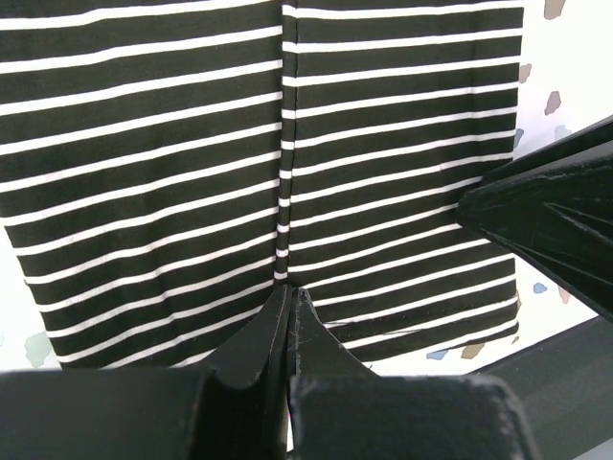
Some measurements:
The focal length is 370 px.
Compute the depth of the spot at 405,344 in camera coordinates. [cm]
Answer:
17.0 centimetres
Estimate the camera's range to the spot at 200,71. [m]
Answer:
0.115 metres
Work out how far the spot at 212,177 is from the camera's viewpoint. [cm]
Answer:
12.5 centimetres
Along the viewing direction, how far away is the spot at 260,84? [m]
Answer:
0.121 metres
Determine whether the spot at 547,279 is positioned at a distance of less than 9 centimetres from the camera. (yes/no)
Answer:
no
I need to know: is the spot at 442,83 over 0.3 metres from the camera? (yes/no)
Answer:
no
